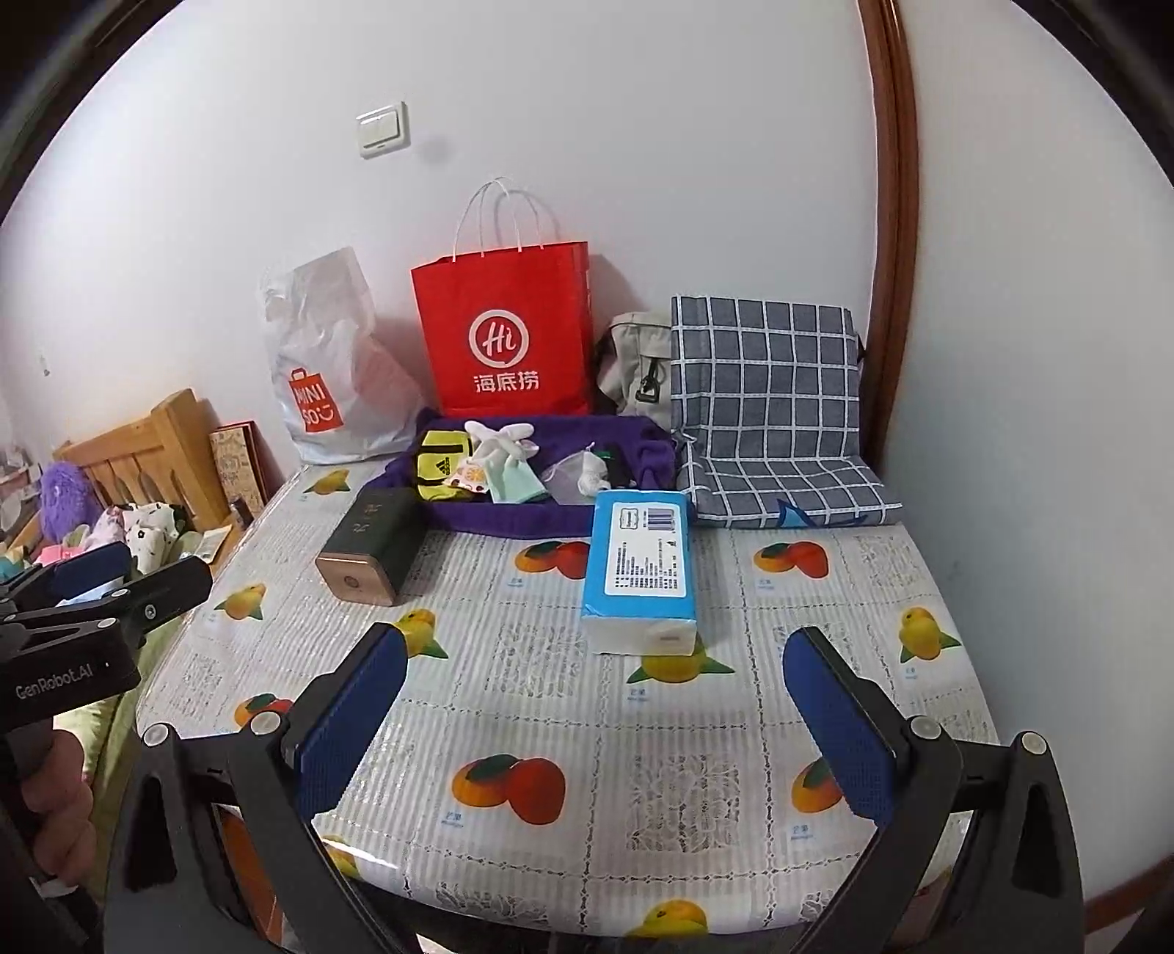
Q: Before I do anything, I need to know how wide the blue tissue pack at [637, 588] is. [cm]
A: The width across the blue tissue pack at [637, 588] works out to 8.6 cm.
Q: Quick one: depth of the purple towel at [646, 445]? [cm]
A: The distance between the lens and the purple towel at [646, 445] is 55.4 cm.
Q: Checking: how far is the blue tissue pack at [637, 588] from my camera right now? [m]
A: Along the camera's viewing axis, the blue tissue pack at [637, 588] is 0.352 m out.
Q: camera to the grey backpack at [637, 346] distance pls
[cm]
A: The camera is separated from the grey backpack at [637, 346] by 59.5 cm.
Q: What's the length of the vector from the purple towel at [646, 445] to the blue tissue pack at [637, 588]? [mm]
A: From the purple towel at [646, 445] to the blue tissue pack at [637, 588] it is 246 mm.
